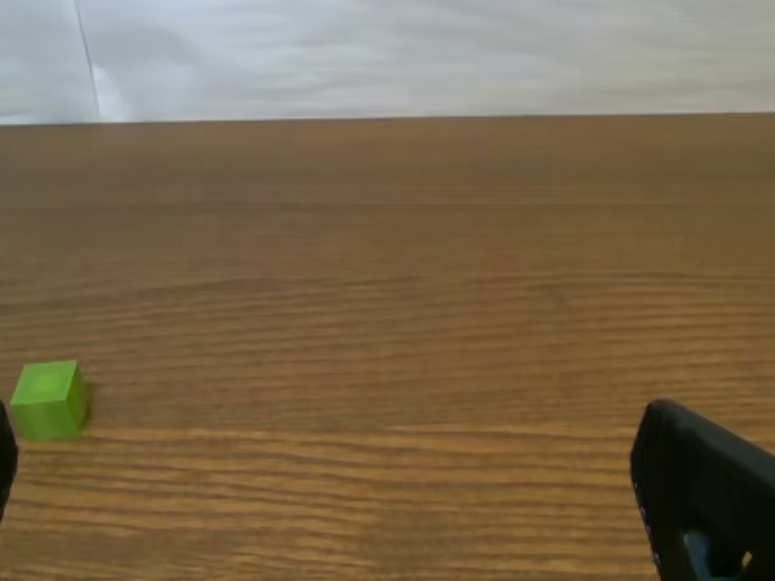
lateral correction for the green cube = left
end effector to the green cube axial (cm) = 15.1
